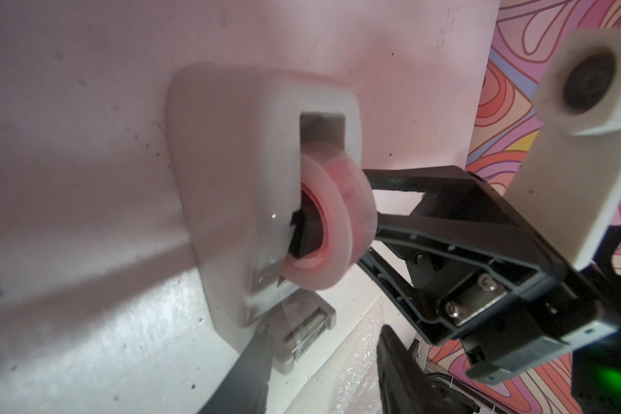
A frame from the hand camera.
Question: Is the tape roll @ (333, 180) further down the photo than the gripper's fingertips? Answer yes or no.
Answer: no

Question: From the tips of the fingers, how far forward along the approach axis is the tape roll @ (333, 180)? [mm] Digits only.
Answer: 6

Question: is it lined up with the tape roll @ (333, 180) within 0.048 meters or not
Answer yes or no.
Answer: no

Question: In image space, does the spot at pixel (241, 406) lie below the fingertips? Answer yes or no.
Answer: yes

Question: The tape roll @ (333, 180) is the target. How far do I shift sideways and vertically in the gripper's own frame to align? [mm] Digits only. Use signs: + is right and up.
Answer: (4, 62)

